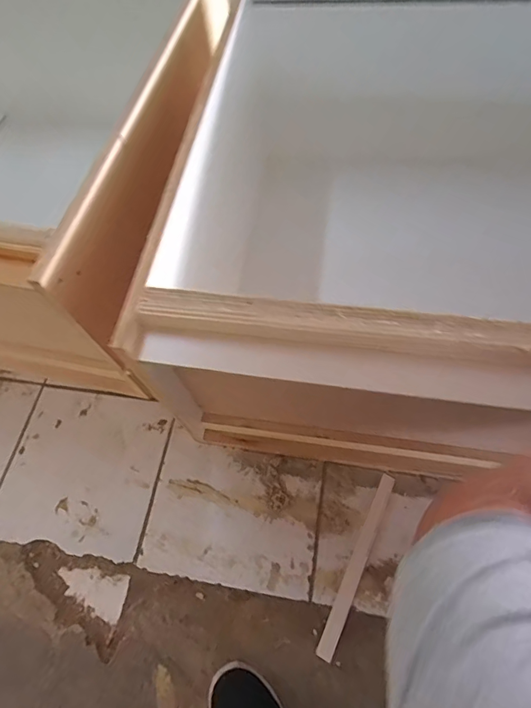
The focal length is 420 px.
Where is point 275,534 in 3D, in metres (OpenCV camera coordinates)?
(0.017, 0.311, 0.730)

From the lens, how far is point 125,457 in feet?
2.65

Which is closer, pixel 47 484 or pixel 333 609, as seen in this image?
pixel 333 609

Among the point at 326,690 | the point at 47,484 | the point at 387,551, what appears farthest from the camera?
the point at 47,484

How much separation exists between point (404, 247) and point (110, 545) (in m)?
1.10

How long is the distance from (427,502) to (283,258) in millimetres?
863

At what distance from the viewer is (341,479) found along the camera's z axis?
76.4 cm

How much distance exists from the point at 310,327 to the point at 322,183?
0.88m

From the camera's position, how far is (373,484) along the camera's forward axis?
2.493 feet

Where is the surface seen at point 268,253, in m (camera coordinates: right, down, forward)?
(0.009, -0.315, 1.332)

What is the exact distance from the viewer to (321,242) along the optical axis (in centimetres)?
135.2

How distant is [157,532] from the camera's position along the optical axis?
741 millimetres

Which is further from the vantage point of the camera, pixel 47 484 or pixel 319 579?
pixel 47 484

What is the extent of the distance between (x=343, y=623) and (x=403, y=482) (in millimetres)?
248

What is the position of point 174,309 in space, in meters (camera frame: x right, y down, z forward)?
(-0.100, -0.049, 0.466)

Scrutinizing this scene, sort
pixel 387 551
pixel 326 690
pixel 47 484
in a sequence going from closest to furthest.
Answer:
1. pixel 326 690
2. pixel 387 551
3. pixel 47 484

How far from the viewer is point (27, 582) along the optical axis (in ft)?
2.41

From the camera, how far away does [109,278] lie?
2.032 ft

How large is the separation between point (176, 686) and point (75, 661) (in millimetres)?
169

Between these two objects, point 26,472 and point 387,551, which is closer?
point 387,551

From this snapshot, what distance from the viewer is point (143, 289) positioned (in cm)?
47.9

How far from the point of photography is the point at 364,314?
0.44 m

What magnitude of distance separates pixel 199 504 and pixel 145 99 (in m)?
0.66
